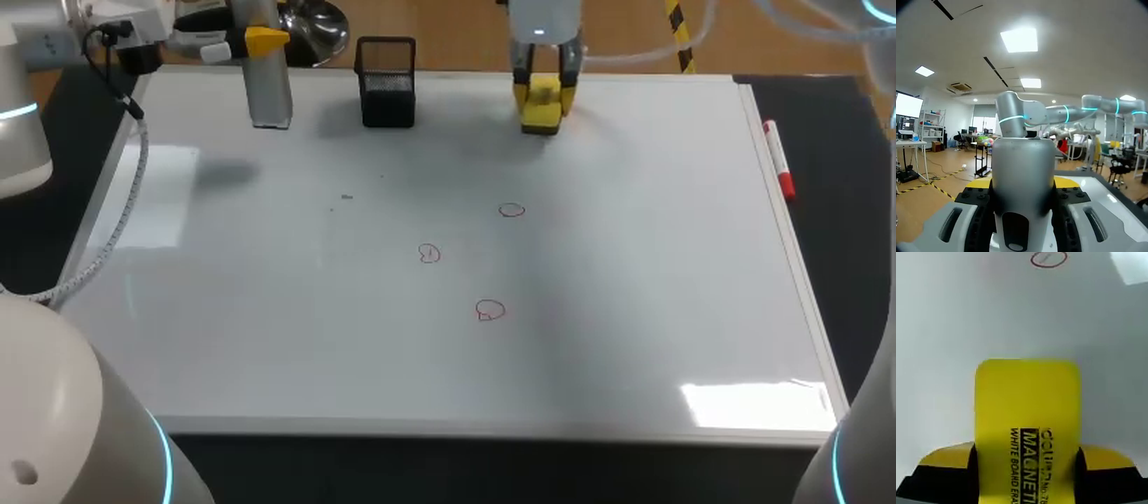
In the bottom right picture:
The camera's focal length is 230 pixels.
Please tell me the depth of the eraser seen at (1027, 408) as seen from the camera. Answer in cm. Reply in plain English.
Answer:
Maybe 9.9 cm.
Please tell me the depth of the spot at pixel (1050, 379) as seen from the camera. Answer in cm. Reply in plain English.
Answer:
Maybe 10.1 cm.
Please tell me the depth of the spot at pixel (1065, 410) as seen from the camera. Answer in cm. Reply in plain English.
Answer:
Maybe 9.9 cm.
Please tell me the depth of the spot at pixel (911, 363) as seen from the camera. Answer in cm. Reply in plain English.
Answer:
Maybe 17.7 cm.
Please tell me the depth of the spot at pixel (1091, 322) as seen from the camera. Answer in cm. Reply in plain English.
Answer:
Maybe 16.7 cm.
